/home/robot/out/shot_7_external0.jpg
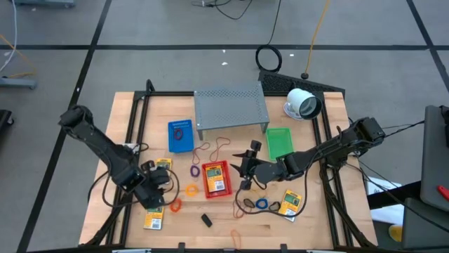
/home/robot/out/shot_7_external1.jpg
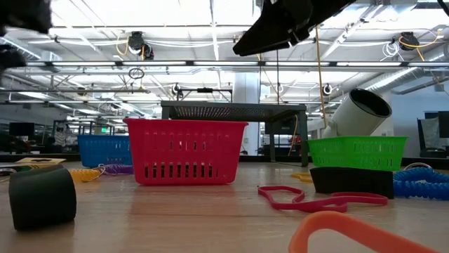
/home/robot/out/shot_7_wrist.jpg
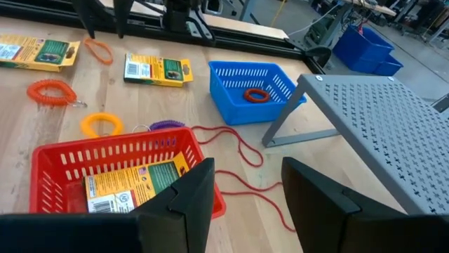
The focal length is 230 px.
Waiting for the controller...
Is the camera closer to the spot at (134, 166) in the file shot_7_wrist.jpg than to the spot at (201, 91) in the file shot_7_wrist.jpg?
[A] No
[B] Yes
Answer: [B]
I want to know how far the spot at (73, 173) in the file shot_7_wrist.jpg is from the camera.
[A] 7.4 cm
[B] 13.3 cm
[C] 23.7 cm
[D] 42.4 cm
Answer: [C]
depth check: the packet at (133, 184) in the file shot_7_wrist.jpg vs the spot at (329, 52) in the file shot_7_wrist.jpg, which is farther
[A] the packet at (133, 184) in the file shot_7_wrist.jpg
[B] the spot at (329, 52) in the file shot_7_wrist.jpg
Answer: [B]
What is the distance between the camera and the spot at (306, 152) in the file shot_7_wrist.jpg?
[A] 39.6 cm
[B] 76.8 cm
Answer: [A]
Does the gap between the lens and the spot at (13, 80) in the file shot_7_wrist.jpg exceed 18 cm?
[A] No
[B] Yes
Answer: [B]
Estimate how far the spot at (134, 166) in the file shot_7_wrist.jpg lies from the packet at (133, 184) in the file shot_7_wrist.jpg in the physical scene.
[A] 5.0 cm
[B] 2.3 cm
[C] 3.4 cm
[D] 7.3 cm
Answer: [B]
